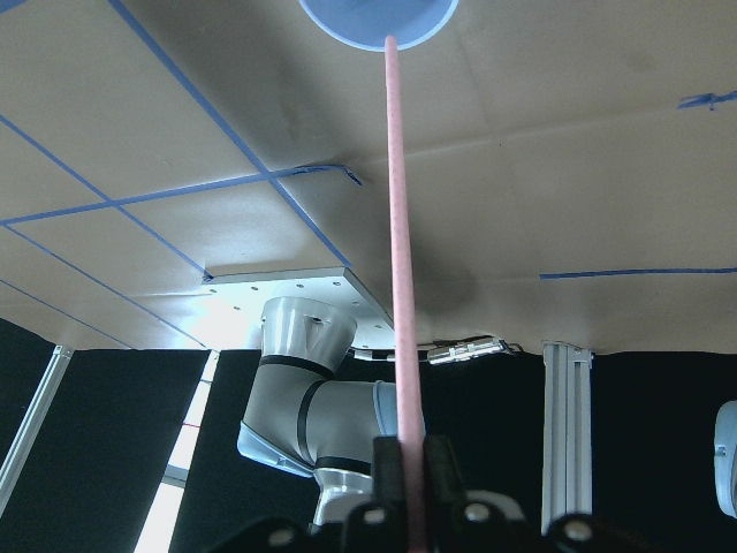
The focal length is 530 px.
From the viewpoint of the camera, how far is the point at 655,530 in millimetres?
770

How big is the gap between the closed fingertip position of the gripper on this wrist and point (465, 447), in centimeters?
72.7

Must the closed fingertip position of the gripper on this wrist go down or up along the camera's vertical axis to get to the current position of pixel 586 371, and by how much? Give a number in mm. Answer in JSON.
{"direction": "down", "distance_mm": 83}

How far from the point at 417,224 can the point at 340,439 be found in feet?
0.942

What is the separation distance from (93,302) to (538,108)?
894 mm

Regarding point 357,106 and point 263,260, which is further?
point 263,260

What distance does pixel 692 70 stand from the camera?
1.198ft

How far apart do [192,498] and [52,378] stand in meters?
0.512

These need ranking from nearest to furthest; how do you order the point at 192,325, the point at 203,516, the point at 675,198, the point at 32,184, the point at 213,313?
the point at 675,198 < the point at 32,184 < the point at 213,313 < the point at 192,325 < the point at 203,516

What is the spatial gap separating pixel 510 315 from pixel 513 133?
1.169ft

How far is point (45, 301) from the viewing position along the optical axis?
3.431 ft

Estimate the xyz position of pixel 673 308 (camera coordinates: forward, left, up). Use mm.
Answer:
(651, -365, -43)

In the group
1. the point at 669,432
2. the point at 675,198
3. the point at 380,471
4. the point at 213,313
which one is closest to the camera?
the point at 380,471

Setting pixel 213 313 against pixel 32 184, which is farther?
pixel 213 313

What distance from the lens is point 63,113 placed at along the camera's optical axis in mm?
525

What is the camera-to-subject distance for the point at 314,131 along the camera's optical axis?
486 mm

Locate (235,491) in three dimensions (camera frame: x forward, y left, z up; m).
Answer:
(1.450, 0.381, -0.595)

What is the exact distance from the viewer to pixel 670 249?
54.7 centimetres

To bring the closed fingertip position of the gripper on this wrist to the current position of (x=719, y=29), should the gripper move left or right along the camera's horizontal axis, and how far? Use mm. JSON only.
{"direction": "right", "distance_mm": 208}

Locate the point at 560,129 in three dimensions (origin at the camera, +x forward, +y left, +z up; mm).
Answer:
(432, -150, 117)

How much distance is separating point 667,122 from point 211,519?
1.470 m

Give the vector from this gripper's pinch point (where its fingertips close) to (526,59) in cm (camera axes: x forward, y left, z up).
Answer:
(22.1, -9.8, 21.3)

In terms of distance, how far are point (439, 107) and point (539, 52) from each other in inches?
3.55

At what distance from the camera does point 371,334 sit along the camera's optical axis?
2.860ft

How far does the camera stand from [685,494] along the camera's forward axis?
783mm

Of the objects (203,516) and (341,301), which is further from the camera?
(203,516)

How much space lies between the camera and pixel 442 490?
12.6 centimetres
